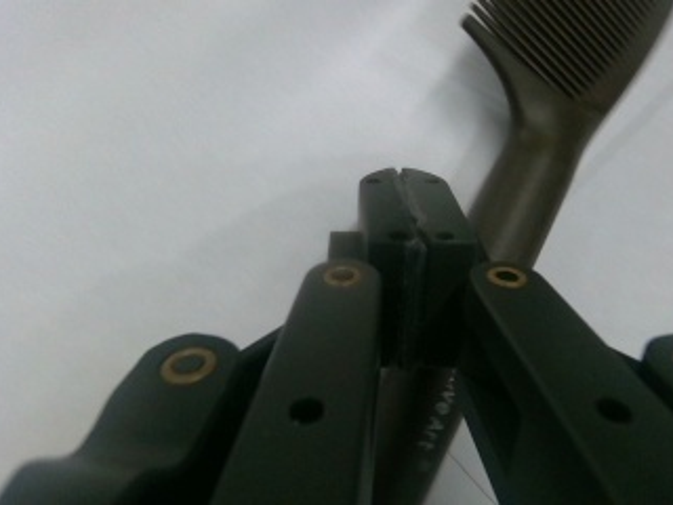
The distance from the camera to the spot at 581,261 is 5 inches.
The distance from the camera to the spot at 141,144 is 4 inches.
The distance from the camera to the spot at 139,22 is 4 inches.
The distance from the camera to the spot at 663,234 is 5 inches.
The distance from the camera to the spot at 470,447 is 4 inches.
